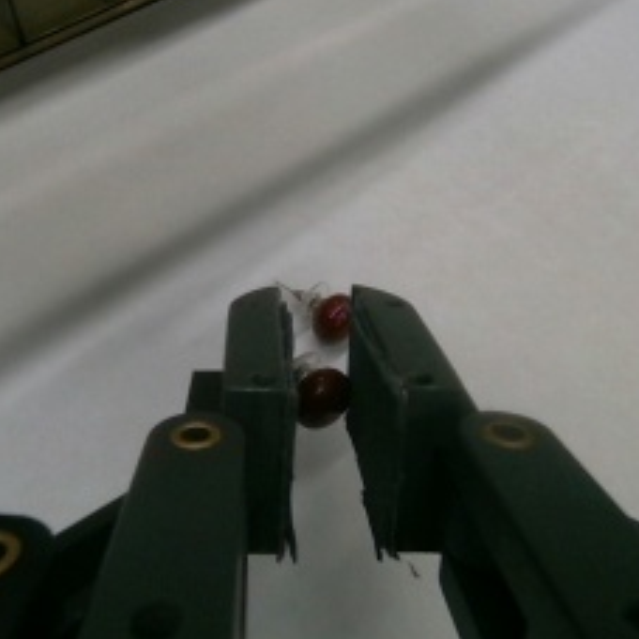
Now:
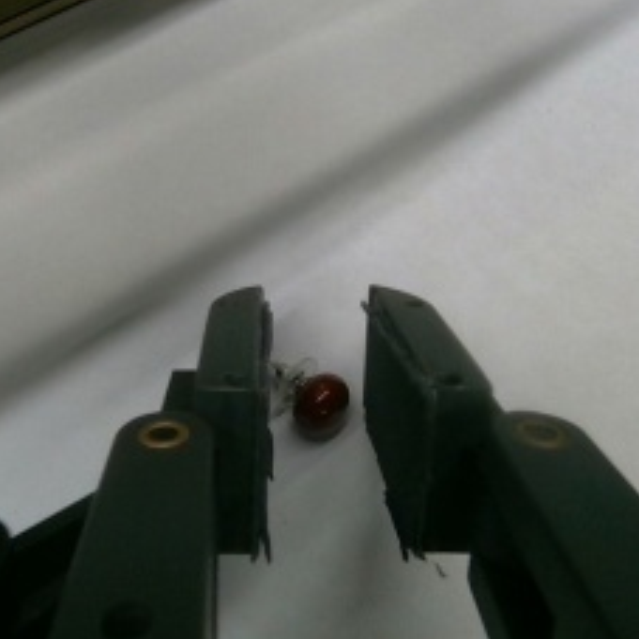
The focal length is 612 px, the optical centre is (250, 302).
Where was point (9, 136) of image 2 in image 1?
[60, 124]
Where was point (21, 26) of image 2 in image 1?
[65, 38]
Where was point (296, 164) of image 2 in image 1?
[302, 142]
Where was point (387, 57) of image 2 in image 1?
[373, 58]
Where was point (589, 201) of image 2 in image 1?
[548, 166]
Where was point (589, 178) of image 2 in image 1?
[547, 149]
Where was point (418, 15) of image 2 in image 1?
[397, 25]
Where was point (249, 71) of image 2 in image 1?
[258, 71]
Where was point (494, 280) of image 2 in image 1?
[472, 228]
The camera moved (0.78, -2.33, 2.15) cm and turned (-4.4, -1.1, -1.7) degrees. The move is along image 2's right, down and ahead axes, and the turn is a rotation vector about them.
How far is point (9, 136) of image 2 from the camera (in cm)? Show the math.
In image 1: (60, 124)
Lens distortion: small
Without the rotation = (60, 124) rotated by (4.4, 1.1, 1.7) degrees = (74, 67)
Parallax in y = 67 - 136 = -69 px
Pixels from centre = 67 - 302 = -235 px
Depth = (focal length * move down - pixels from centre * move ahead) / parallax = (612 * (-2.33) - (-235) * 2.15) / (-69) = (-1425.96 - (-505.25)) / (-69) = -920.71 / (-69) = 13.3 cm
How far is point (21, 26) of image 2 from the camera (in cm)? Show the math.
In image 1: (65, 38)
Lens distortion: small
Without the rotation = (65, 38) rotated by (4.4, 1.1, 1.7) degrees = (80, -24)
Parallax in x = 80 - 21 = 59 px
Pixels from centre = 80 - 250 = -170 px
Depth = (focal length * move right - pixels from centre * move ahead) / parallax = (612 * 0.78 - (-170) * 2.15) / 59 = (477.36 - (-365.5)) / 59 = 842.86 / 59 = 14.3 cm
